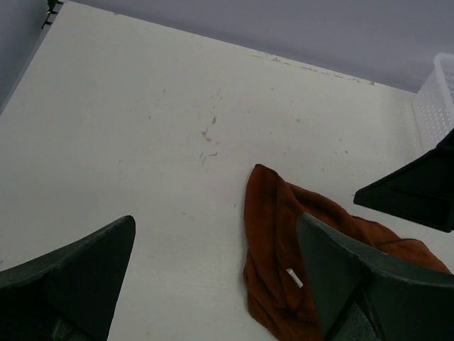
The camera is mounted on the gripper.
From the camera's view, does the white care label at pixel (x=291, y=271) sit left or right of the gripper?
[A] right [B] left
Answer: A
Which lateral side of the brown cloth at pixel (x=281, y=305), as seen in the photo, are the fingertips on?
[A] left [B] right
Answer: A
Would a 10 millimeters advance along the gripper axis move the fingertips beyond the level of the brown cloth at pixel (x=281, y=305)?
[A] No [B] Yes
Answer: A
